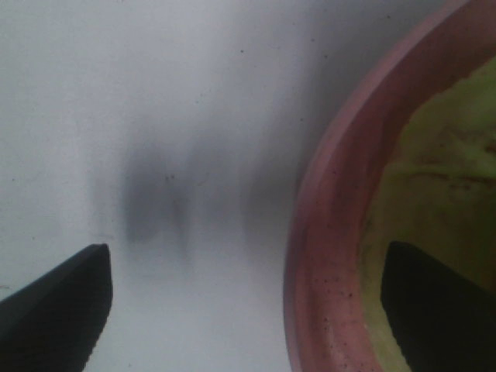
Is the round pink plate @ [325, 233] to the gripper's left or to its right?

right

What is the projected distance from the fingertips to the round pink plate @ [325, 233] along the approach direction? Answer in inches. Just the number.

0.3

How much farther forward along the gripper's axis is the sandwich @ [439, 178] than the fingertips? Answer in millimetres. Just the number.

6

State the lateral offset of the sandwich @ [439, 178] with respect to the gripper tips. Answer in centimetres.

5.8 right

